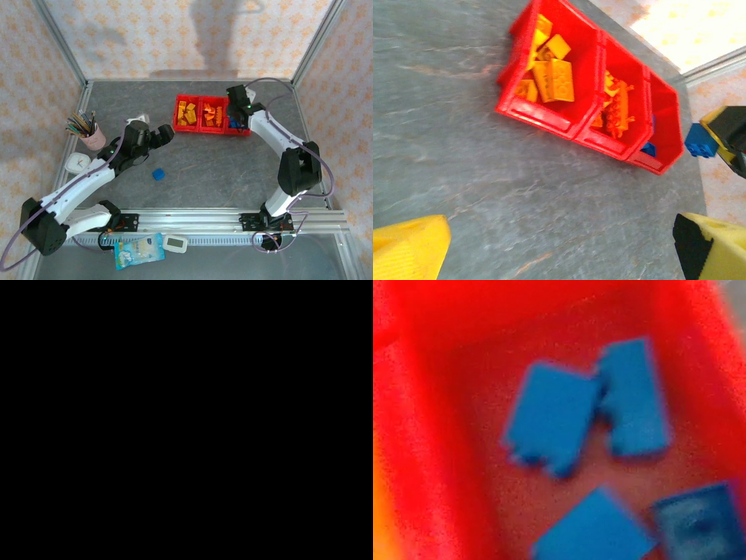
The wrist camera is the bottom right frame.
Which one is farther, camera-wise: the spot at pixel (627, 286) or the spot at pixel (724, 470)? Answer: The spot at pixel (627, 286)
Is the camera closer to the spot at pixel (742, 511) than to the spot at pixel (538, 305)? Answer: Yes
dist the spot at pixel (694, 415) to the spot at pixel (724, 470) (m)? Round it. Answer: 0.03 meters
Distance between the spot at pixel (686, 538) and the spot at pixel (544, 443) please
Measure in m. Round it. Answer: 0.07 meters
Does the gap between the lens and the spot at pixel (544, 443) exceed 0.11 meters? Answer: Yes
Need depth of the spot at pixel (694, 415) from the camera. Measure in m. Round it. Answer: 0.23 meters
